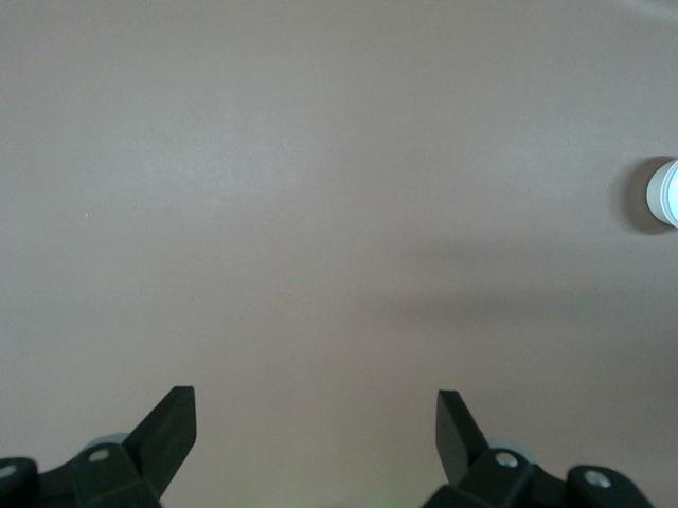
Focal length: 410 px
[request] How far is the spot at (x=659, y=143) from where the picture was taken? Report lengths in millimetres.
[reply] About 615 millimetres.
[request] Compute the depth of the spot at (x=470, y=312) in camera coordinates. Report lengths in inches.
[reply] About 25.5 inches.
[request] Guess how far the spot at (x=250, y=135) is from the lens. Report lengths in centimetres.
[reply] About 61.5 centimetres.
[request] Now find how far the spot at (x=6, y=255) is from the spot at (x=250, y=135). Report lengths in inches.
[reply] About 16.9 inches.
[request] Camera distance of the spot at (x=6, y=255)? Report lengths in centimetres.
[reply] About 63.8 centimetres.
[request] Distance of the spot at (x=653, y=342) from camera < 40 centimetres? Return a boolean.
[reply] False
